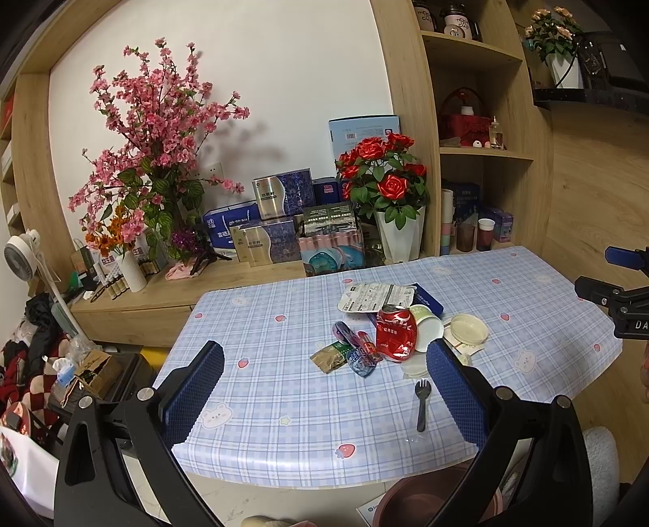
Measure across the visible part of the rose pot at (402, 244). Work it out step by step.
Actual size ≈ 13.9 cm
Opposite edges: (380, 237), (422, 233)
Size in the image = √((422 − 380)² + (237 − 233)²) = 42 px
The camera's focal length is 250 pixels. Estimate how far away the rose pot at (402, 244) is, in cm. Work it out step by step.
Distance from the camera = focal length × actual size ÷ size in the image = 250 × 13.9 ÷ 42 = 82.7 cm
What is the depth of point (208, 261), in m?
1.070
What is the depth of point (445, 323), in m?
0.504
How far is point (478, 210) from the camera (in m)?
0.953
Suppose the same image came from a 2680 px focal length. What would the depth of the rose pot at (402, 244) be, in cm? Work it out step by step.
Distance from the camera = focal length × actual size ÷ size in the image = 2680 × 13.9 ÷ 42 = 887.0 cm
